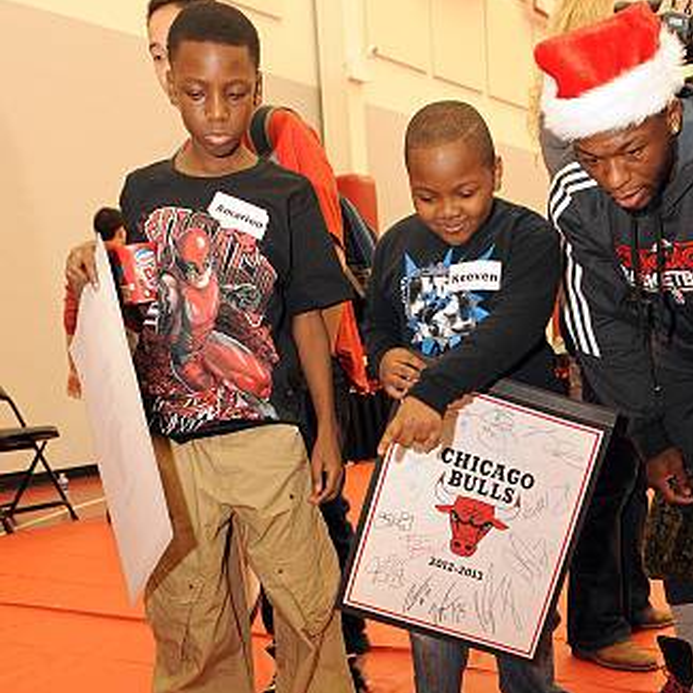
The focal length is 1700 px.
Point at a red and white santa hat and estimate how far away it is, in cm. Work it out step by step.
Location: (608, 73)
Endpoints: (542, 109), (677, 37)
Apparent size = √((677 - 542)² + (109 - 37)²) = 153 px
Actual size ≈ 27.2 cm
Depth = focal length · actual size / apparent size = 1700 · 27.2 / 153 = 302.2 cm
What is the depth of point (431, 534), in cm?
345.7
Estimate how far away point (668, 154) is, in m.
3.108
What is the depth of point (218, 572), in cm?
342.2
